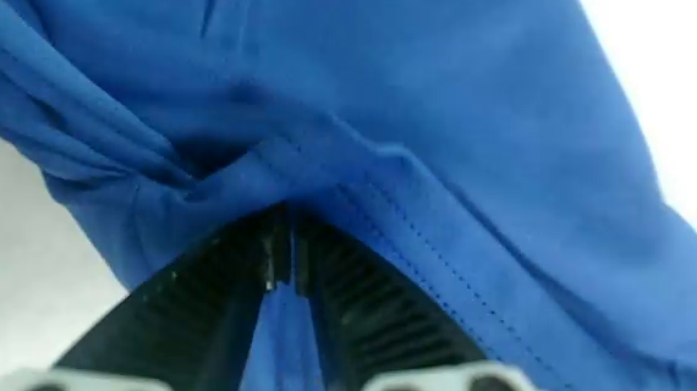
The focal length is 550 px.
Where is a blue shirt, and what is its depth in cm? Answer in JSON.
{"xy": [318, 34], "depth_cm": 12.6}
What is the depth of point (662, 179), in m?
0.142
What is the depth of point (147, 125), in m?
0.127
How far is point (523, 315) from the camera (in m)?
0.144
